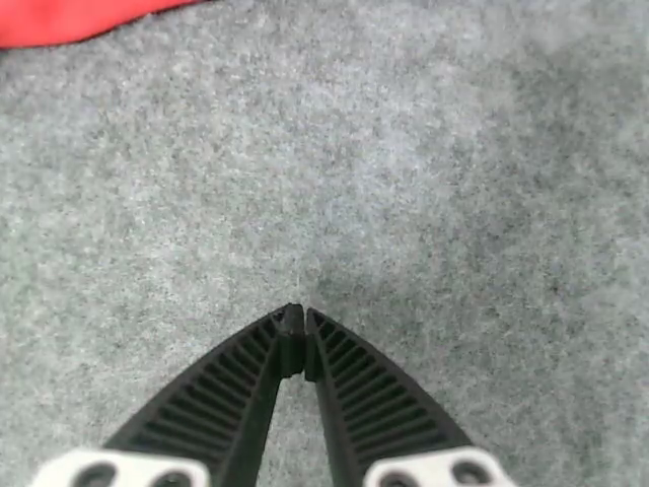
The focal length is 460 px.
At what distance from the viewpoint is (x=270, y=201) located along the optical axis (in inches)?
5.61

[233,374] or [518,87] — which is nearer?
[233,374]

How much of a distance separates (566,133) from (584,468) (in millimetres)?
100

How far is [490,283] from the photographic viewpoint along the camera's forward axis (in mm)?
138

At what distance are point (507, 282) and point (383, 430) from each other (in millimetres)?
73

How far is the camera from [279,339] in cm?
11.3

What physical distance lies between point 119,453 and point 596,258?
0.134m

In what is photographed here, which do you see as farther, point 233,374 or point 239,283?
point 239,283

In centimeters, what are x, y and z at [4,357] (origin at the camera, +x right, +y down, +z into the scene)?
(-10.0, 3.5, 13.9)

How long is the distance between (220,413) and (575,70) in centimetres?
14.3

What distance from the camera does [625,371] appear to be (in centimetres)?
13.5

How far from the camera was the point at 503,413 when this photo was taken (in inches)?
5.29

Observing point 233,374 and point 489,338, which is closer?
point 233,374

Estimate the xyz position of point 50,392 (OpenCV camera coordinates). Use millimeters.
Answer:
(-85, 44, 137)

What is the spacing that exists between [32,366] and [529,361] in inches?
5.86

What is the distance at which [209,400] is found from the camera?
0.299 feet

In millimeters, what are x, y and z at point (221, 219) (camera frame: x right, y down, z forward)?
(-35, -8, 142)

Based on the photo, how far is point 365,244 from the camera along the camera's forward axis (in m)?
0.140

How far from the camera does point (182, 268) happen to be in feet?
0.462

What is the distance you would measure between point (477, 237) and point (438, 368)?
4.1 cm

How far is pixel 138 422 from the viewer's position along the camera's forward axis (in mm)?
83
